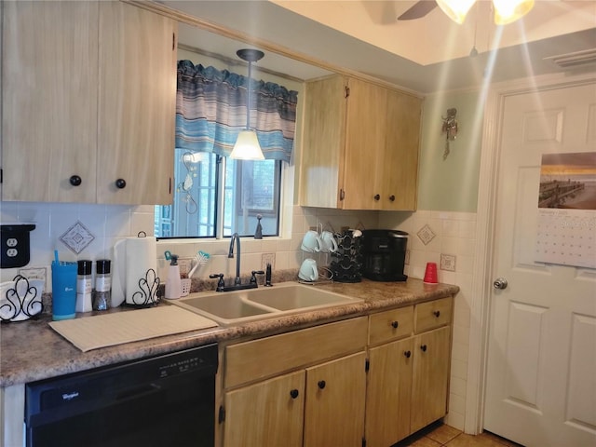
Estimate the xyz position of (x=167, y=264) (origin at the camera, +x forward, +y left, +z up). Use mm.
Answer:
(2189, 664, -206)

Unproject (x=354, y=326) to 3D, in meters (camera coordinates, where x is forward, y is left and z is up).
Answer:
(2.17, -0.28, -0.52)

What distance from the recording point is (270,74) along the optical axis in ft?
8.51

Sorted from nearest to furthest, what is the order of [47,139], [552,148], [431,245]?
[47,139], [552,148], [431,245]

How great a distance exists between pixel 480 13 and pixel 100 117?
1923mm

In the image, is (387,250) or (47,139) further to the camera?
(387,250)

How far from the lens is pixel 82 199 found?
1619 millimetres

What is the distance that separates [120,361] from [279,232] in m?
1.52

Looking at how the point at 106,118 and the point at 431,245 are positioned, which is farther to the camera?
the point at 431,245

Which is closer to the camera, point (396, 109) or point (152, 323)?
point (152, 323)

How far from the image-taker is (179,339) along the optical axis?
1.53 meters

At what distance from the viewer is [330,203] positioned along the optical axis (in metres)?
2.60

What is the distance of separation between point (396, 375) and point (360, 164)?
126 cm

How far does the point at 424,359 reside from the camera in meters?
2.62

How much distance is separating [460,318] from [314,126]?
1566 millimetres

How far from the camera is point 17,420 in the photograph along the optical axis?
1.24 metres

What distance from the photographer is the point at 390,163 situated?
2834mm

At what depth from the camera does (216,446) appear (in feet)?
5.52

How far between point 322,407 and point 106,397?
1049mm

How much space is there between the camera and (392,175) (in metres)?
2.85

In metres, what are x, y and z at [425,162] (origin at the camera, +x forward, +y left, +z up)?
(3.01, -0.89, 0.43)

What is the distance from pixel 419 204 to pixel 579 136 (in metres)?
1.02

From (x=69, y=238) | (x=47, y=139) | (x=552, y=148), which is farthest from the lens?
(x=552, y=148)
